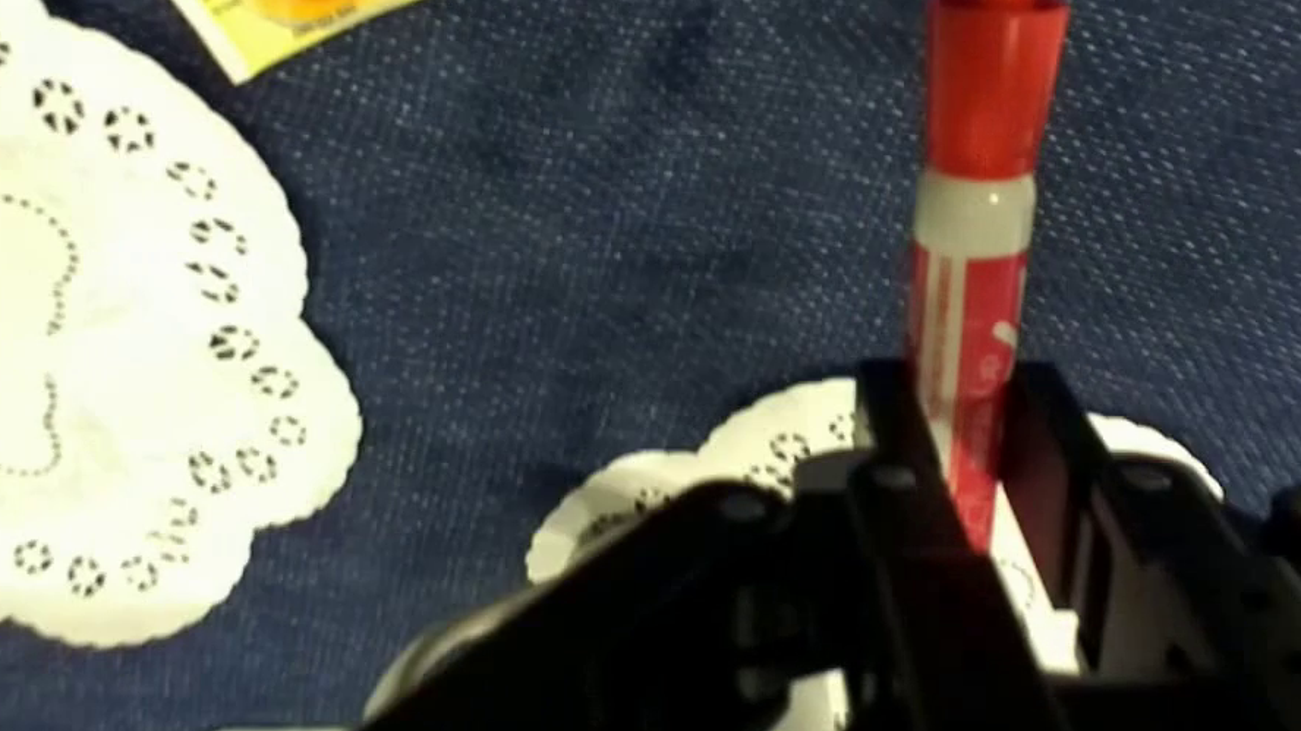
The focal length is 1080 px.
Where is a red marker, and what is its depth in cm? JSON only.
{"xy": [995, 22], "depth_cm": 13.3}
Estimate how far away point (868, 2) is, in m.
0.23
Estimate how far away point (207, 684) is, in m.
0.35
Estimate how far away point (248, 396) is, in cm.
28.4
